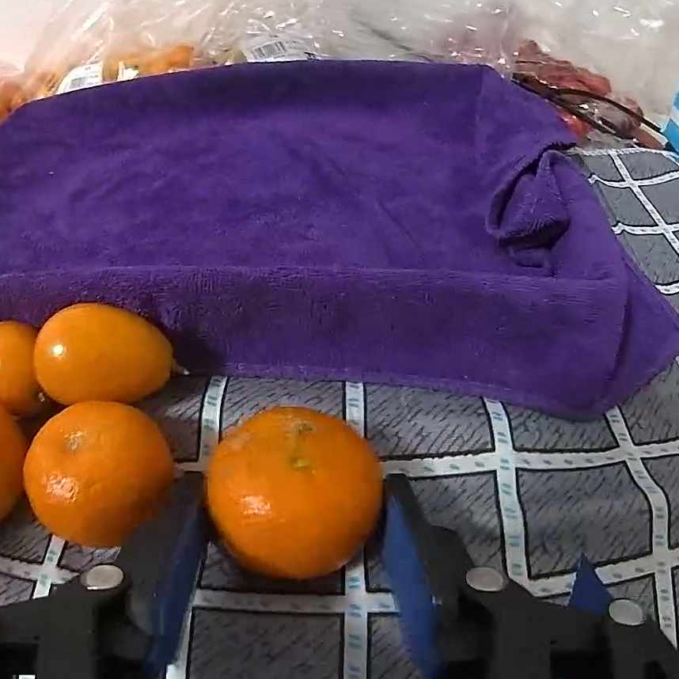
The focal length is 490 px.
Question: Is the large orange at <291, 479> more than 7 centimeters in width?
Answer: no

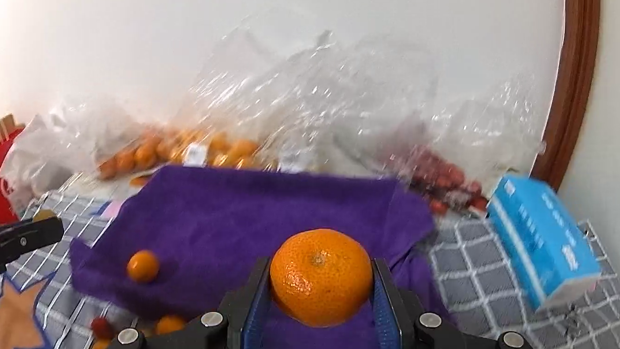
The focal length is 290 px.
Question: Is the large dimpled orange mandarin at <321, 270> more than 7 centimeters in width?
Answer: no

